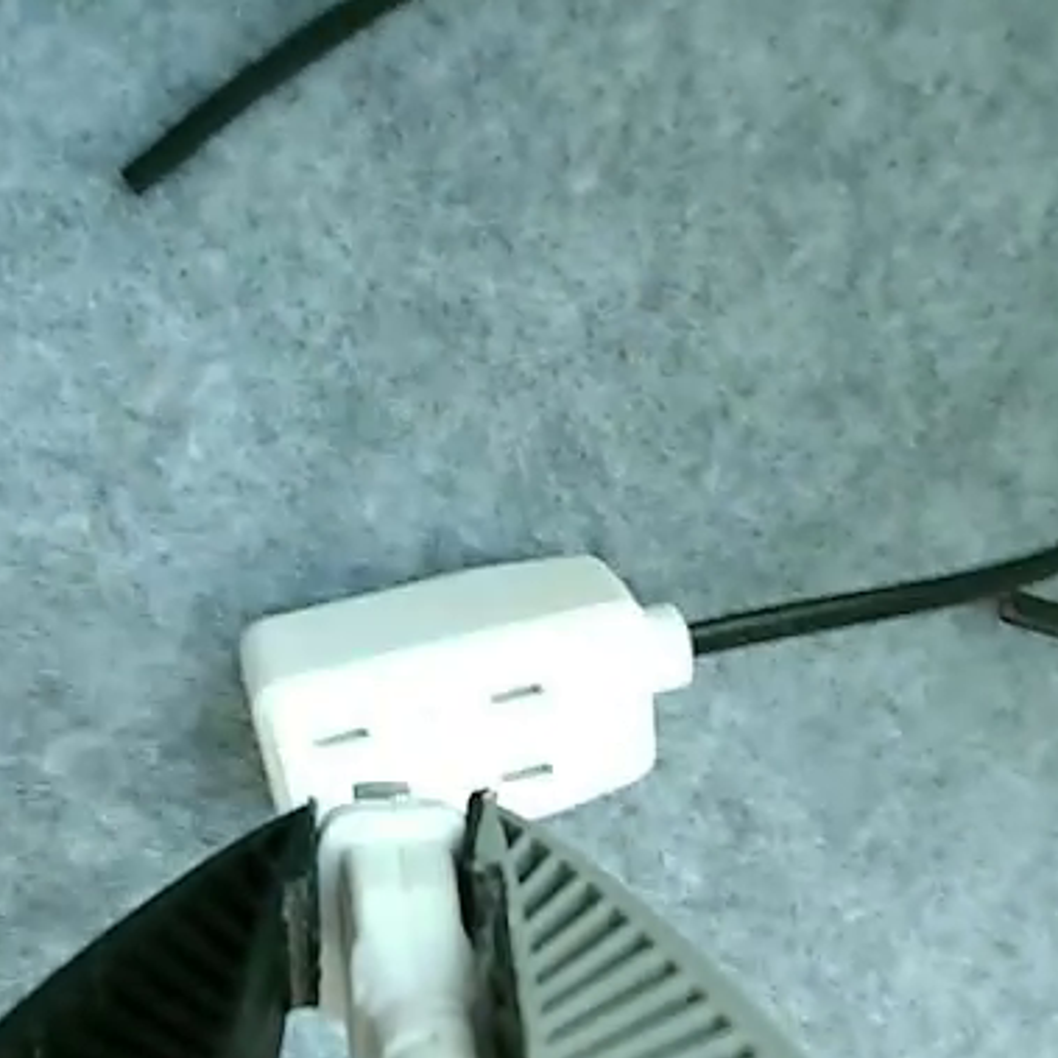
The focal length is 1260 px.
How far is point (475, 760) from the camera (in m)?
0.15
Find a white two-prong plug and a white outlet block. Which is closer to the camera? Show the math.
White two-prong plug: at (403, 961), depth ≈ 11.3 cm
White outlet block: at (462, 679), depth ≈ 15.2 cm
Depths: 11.3 < 15.2
Closer to the camera: white two-prong plug
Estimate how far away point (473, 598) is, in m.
0.16
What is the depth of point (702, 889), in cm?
19.5
